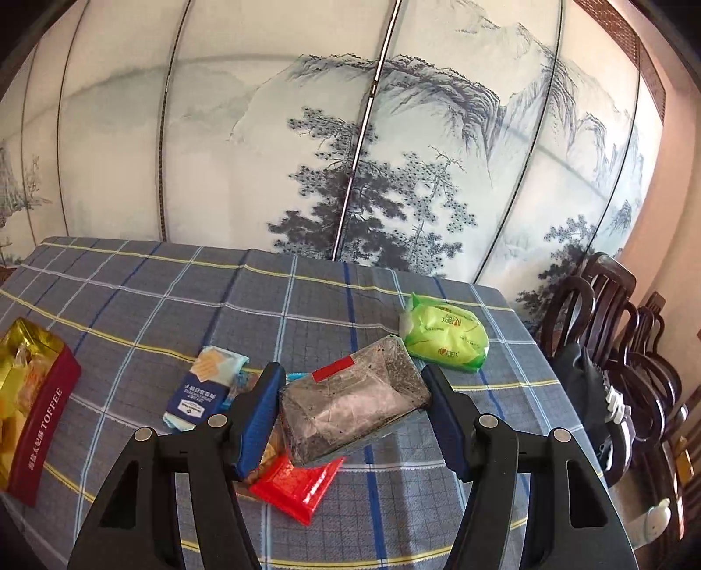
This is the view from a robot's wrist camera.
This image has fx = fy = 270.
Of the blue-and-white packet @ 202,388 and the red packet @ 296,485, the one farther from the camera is the blue-and-white packet.
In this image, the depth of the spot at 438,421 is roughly 0.088m.
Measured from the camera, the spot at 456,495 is 0.224m away.
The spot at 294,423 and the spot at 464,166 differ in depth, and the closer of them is the spot at 294,423.
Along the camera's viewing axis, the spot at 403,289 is 0.535m out.
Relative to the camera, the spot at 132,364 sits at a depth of 0.255m.
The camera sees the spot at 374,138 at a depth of 0.528m.
